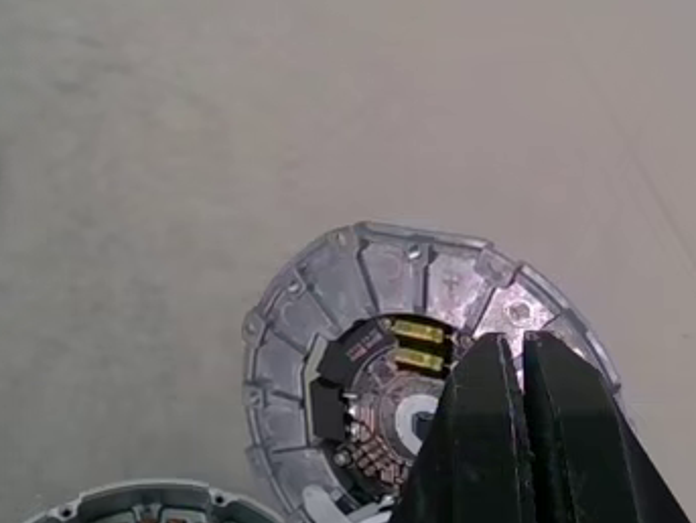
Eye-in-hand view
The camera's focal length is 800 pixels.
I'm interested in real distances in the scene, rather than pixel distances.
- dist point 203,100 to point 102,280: 7 centimetres
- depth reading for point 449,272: 13 centimetres
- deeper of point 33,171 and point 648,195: point 648,195
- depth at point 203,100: 28 centimetres
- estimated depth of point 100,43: 28 centimetres
